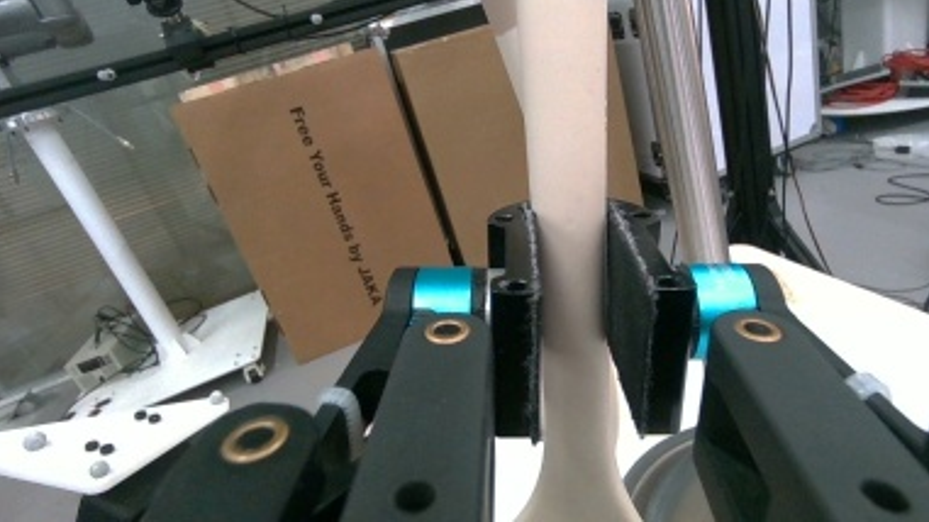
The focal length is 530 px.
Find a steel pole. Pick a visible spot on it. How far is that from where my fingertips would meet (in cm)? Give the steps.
Where the fingertips would meet: at (557, 258), depth: about 11.2 cm
Steel pole: at (666, 96), depth: about 19.5 cm
Forward = object depth - fingertip depth = 19.5 - 11.2 = 8.3 cm
Right of the fingertips: about 4.7 cm
Down from the fingertips: about -5.5 cm
Straight-line distance = sqrt(forward^2 + right^2 + down^2) = sqrt(8.3^2 + 4.7^2 + (-5.5)^2) = 11.0 cm
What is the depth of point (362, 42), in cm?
180.7
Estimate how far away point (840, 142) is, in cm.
230.0
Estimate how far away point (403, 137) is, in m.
1.716
